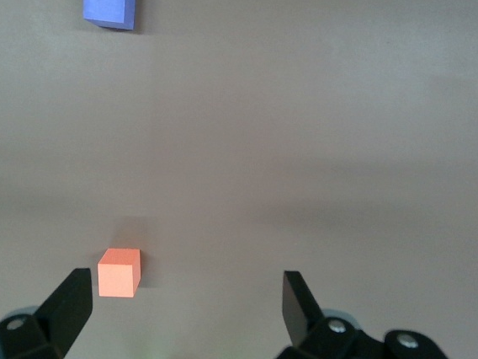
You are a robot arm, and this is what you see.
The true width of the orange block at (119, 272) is 3 inches.
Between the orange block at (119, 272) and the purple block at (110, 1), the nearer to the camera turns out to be the purple block.
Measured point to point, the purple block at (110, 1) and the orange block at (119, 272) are 17 inches apart.
